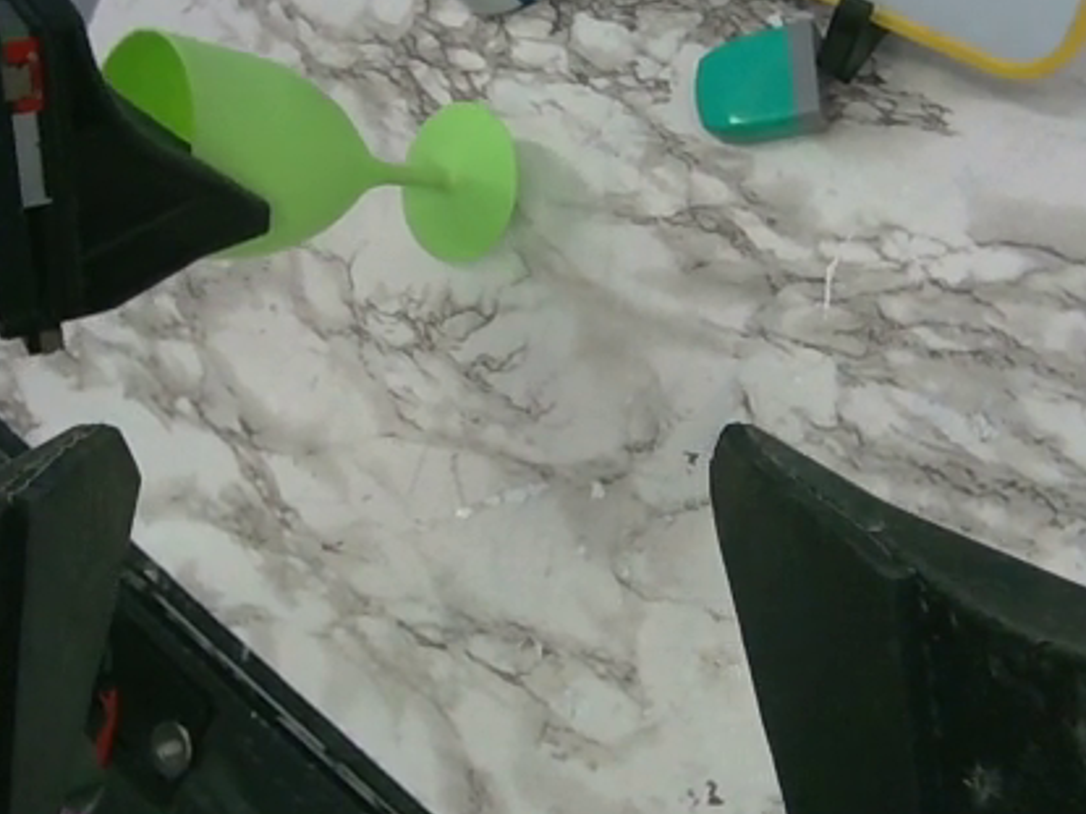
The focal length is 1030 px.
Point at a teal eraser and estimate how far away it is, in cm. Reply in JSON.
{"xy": [757, 79], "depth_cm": 43.0}
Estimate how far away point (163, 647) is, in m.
0.585
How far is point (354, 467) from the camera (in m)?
0.538
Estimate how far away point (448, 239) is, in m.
0.485
